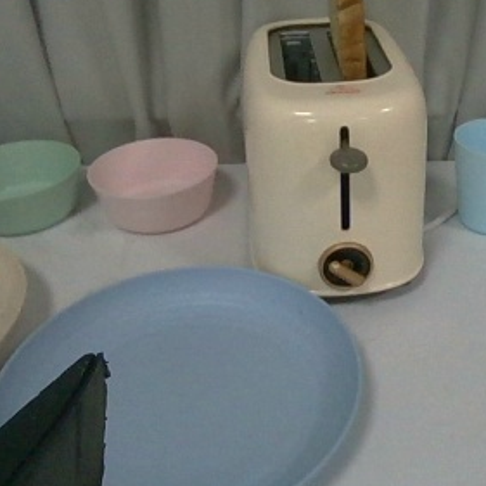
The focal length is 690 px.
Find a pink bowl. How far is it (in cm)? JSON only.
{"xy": [166, 203], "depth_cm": 59.8}
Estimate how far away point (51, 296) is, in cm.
54.5
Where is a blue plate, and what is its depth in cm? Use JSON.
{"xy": [236, 384], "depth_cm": 44.9}
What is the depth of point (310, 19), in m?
0.617
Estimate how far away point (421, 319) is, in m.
0.508
